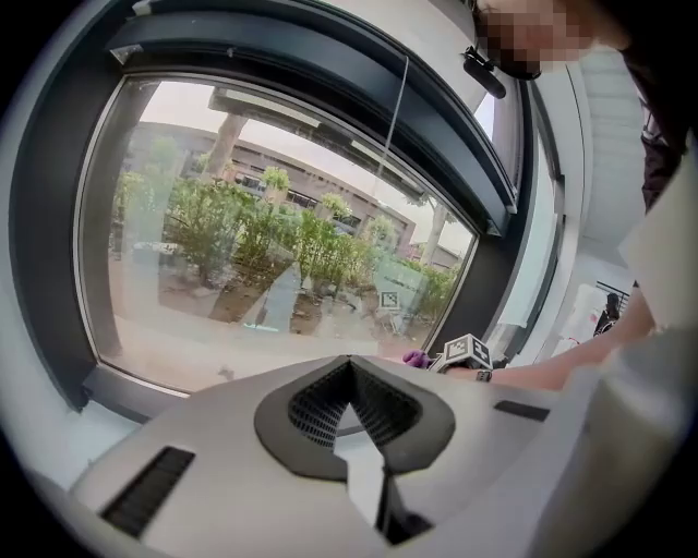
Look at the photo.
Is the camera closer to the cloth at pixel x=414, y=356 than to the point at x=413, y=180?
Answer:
No
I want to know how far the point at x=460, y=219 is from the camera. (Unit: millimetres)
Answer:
331 mm
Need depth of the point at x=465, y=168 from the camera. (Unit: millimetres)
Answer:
195 mm
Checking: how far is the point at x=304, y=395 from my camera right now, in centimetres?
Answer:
6.4 cm
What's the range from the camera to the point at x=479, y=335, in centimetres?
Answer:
34.8 cm
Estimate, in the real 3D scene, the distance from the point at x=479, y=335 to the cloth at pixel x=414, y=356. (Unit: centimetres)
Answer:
18.3 cm
